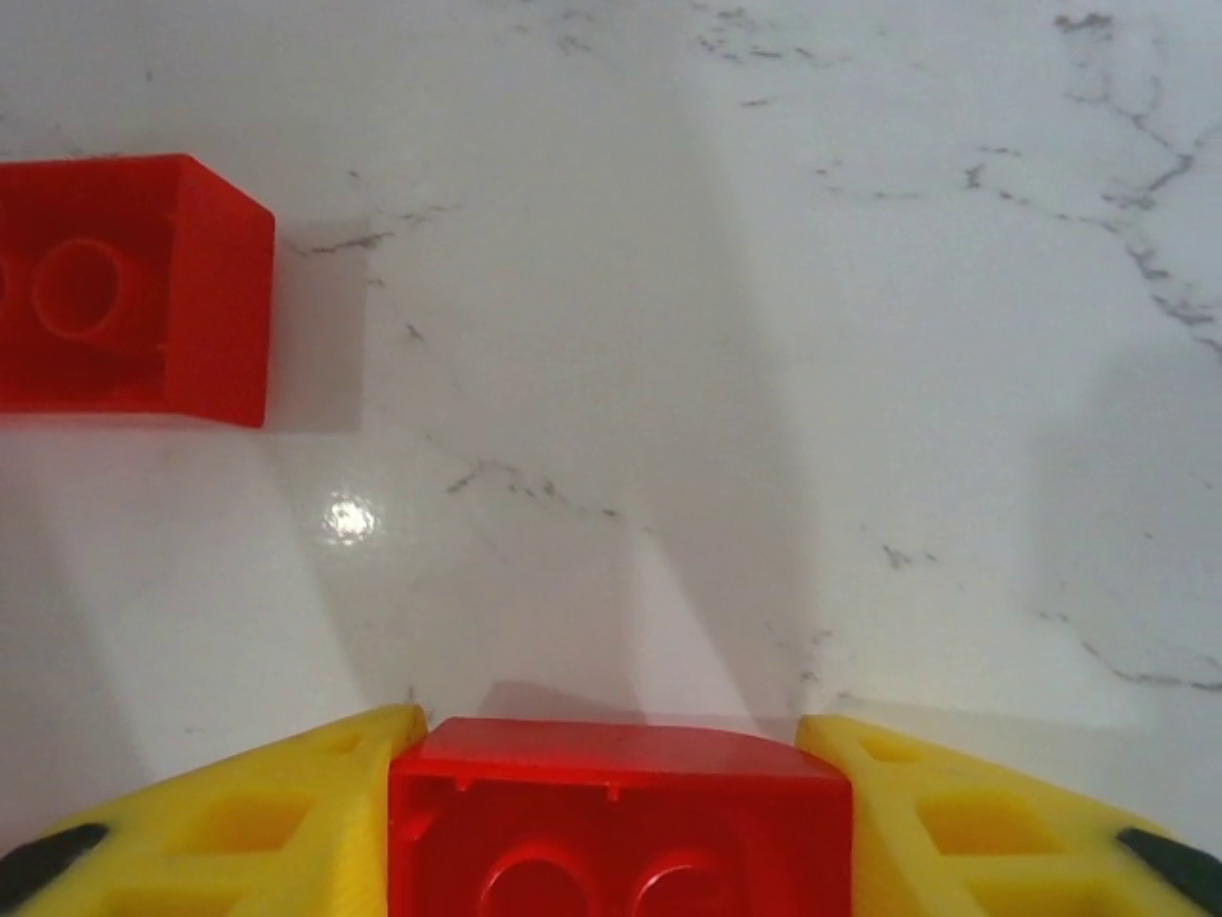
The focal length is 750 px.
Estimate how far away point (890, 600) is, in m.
0.096
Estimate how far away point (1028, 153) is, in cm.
9.8
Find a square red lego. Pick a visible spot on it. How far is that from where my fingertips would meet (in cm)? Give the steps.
Where the fingertips would meet: at (615, 755), depth ~ 9.3 cm
Square red lego: at (134, 258), depth ~ 9.3 cm
Forward = object depth - fingertip depth = 9.3 - 9.3 = 0.0 cm
Right of the fingertips ~ -6.0 cm
Down from the fingertips ~ -6.2 cm
Total distance = sqrt(forward**2 + right**2 + down**2) = sqrt(0.0**2 + (-6.0)**2 + (-6.2)**2) = 8.6 cm
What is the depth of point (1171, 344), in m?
0.094
